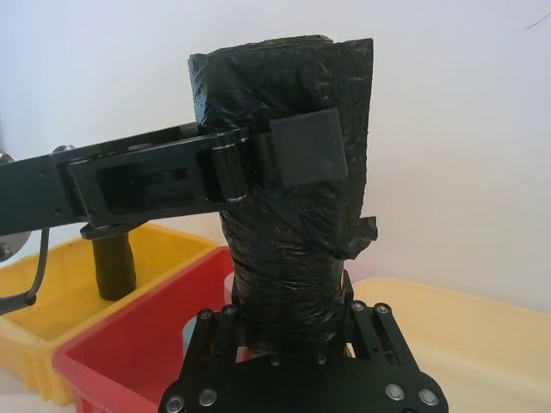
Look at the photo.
Tell me how far into the scene the spot at (299, 301) sits, measured from the camera. Use inches. Return JSON.
Answer: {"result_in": 5.0}
Not the pixel distance, the real one: how far is the spot at (151, 370) from the spot at (173, 175), in inches? Return JSON.
Answer: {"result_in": 12.2}
Guess how far the spot at (350, 33) is from the lens. Use inches. Return JSON.
Answer: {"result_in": 13.6}
Is the spot at (537, 285) further back in the scene than the spot at (173, 175)? Return JSON.
Answer: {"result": true}
How far does the spot at (38, 376) lie from the point of view of this shot, in inches? Return JSON.
Answer: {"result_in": 11.6}
For this image, is the spot at (461, 87) less than 20 inches away from the camera? Return JSON.
Answer: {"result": true}
What is the depth value of the spot at (151, 370), in inches? Return JSON.
Answer: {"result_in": 13.2}
